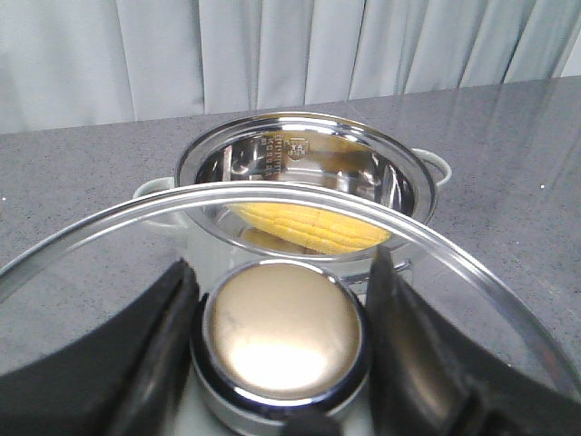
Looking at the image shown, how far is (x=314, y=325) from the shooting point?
104 mm

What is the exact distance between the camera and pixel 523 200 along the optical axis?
0.628m

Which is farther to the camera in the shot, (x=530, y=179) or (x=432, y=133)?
(x=432, y=133)

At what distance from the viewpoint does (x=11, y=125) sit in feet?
2.224

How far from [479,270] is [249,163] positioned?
0.327m

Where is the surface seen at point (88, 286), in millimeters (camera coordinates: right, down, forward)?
(-205, 89, 452)

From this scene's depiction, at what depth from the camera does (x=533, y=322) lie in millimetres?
161

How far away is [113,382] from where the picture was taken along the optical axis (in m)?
0.068

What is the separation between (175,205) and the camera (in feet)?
0.641

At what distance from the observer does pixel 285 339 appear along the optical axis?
10.0 centimetres

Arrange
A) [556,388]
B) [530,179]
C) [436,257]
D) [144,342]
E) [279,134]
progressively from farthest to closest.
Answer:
[530,179], [279,134], [436,257], [556,388], [144,342]

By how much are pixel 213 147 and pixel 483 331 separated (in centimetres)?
31.3

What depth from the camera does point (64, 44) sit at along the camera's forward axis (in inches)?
25.05

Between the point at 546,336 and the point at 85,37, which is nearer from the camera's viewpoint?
the point at 546,336

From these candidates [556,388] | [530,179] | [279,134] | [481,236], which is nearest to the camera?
[556,388]

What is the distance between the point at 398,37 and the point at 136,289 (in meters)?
0.648

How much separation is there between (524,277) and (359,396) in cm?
47.1

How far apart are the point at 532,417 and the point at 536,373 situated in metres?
0.107

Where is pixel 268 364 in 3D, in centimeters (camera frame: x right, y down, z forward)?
(-0.5, 3.5, 9.5)

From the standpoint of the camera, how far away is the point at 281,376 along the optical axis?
9.3 centimetres

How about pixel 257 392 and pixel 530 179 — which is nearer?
pixel 257 392

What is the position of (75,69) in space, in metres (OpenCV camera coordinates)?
(-0.318, -0.189, 0.662)

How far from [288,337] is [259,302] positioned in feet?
0.039
